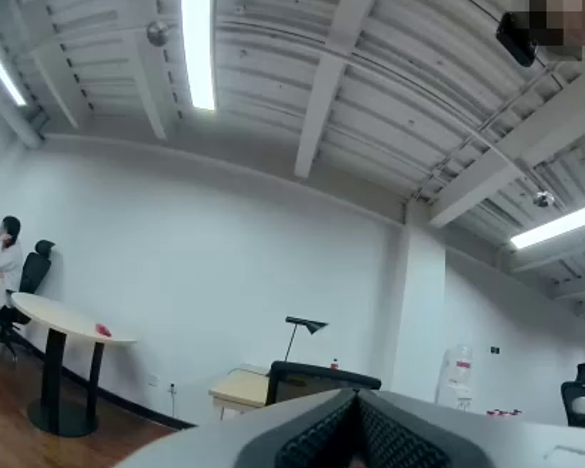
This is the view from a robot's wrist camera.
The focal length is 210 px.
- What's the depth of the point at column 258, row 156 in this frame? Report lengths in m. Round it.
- Depth: 2.6 m.
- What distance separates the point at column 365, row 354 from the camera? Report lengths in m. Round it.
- 1.8 m or so.
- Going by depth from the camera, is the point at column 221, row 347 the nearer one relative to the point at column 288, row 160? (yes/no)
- Yes
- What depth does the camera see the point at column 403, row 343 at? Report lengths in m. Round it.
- The camera is 1.6 m from the point at column 403, row 343.
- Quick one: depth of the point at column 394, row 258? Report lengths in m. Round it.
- Its depth is about 2.3 m.
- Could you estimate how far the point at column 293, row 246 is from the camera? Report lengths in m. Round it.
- That's 2.2 m.
